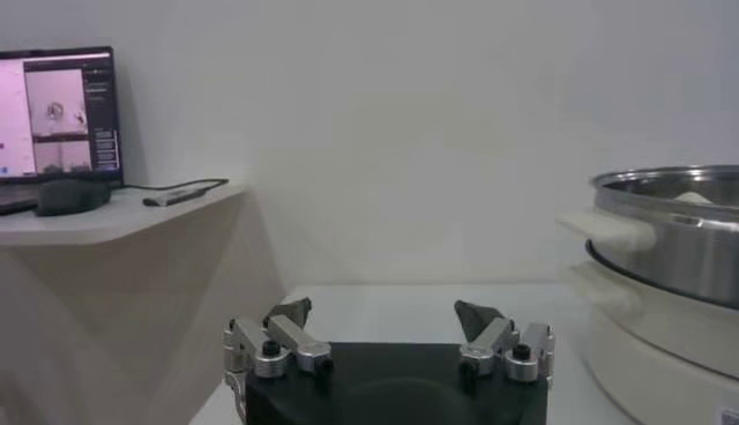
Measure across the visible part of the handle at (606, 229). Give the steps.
Physical size: about 8.6 cm
Opposite edges: (559, 217), (654, 241)
Size in pixels = sqrt((654 - 559)^2 + (241 - 217)^2) = 98 px
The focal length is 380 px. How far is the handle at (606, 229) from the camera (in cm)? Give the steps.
Distance = focal length * physical size / size in pixels = 380 * 8.6 / 98 = 33.3 cm
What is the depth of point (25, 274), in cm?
81.9
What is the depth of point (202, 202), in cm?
56.1
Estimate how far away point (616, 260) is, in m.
0.36
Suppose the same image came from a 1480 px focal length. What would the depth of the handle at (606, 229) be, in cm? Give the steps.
Distance = focal length * physical size / size in pixels = 1480 * 8.6 / 98 = 129.9 cm
